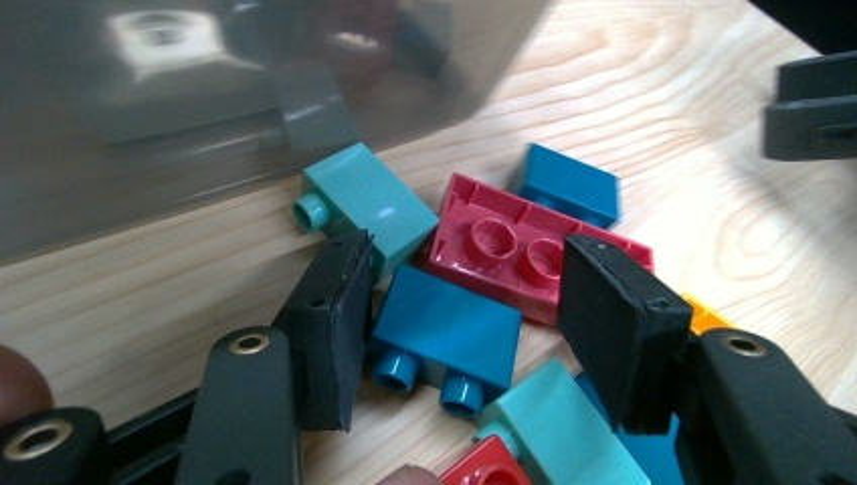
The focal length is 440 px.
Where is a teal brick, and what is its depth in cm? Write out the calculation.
Pixel: (368, 203)
Opposite edges: (314, 166), (405, 257)
Size in the image = √((405 − 314)² + (257 − 166)²) = 129 px
Physical size ≈ 3.0 cm
Depth = focal length × physical size / size in the image = 440 × 3.0 / 129 = 10.2 cm
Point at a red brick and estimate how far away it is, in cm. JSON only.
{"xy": [506, 259], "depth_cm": 10.1}
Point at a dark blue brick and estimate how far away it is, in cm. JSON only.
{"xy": [447, 328], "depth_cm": 9.0}
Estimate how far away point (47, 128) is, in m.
0.072
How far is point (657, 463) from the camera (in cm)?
9.7
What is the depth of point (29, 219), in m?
0.085
